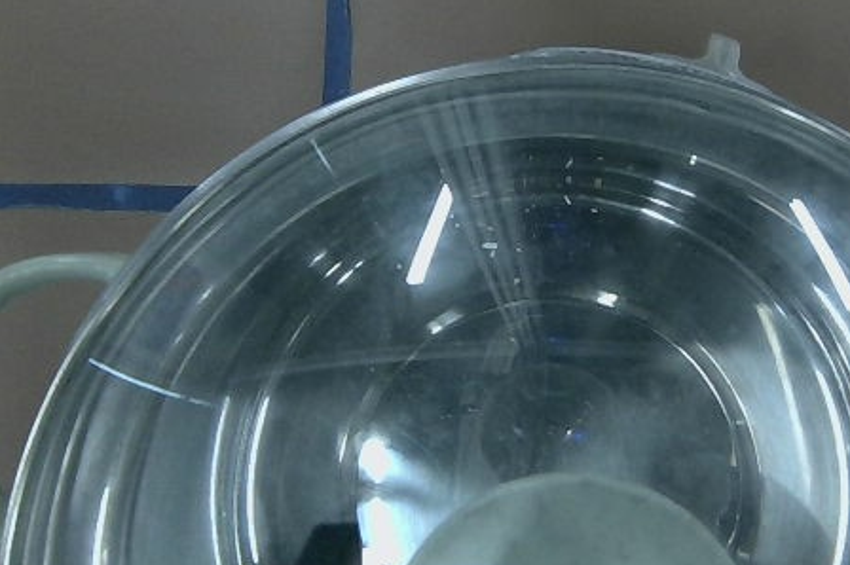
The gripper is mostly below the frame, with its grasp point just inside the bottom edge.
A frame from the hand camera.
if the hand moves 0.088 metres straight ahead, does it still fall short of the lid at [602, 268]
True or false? true
